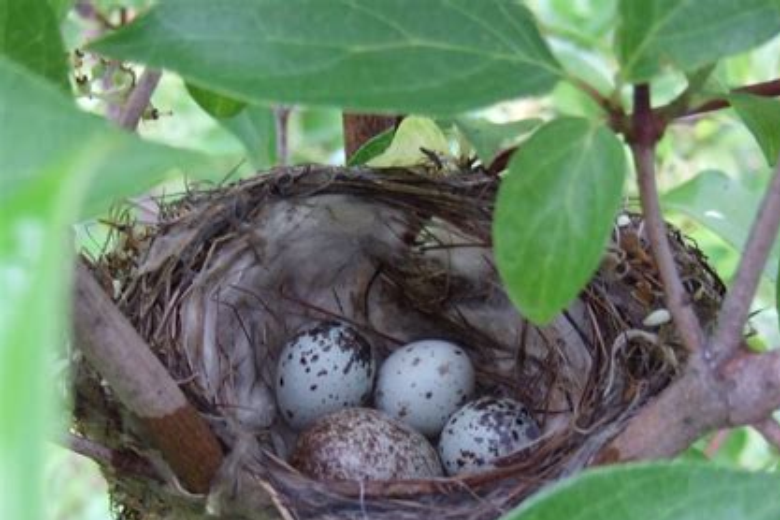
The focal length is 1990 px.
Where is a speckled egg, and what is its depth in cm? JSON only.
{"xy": [363, 449], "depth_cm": 29.8}
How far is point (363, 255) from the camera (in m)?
0.331
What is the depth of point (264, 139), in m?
0.329
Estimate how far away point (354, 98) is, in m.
0.193
